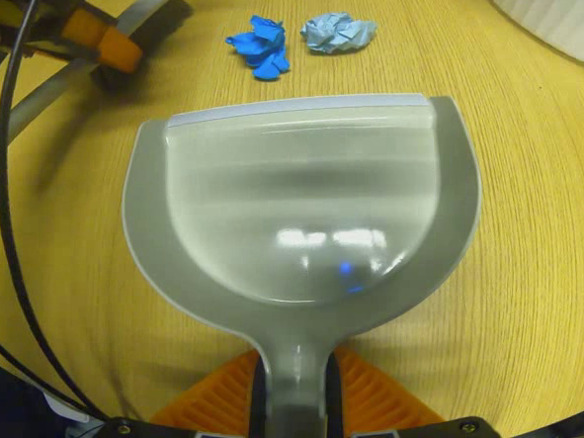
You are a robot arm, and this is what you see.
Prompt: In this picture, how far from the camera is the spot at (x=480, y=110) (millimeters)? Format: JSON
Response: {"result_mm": 190}

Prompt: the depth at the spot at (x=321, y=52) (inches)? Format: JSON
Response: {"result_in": 8.6}

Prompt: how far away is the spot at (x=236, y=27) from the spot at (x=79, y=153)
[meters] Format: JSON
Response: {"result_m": 0.193}

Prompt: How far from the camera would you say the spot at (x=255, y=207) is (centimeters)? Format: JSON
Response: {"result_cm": 18.2}

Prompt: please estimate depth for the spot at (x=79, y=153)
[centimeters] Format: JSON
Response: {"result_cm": 22.8}

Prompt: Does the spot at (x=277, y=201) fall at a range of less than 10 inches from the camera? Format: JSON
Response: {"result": true}

